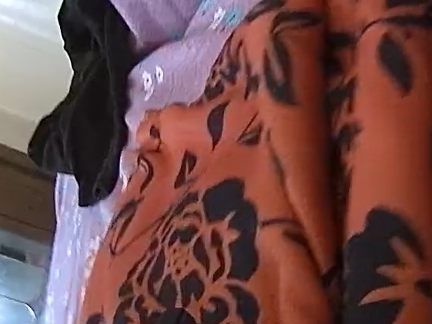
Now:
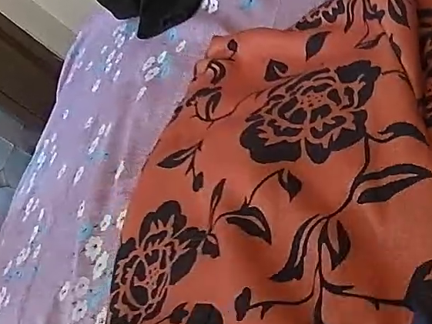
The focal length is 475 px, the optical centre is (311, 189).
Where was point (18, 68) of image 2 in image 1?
[30, 190]
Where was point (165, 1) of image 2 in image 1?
[92, 167]
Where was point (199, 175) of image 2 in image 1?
out of view
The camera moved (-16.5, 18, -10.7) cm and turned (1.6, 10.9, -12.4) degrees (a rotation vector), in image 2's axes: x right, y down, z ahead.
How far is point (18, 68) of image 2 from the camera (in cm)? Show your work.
Same point in image 1: (30, 190)
Lens distortion: too large to triangulate
Depth by eye ~ 110.9 cm
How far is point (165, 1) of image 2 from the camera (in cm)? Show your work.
Same point in image 1: (92, 167)
Lens distortion: too large to triangulate
Depth by eye ~ 60.7 cm
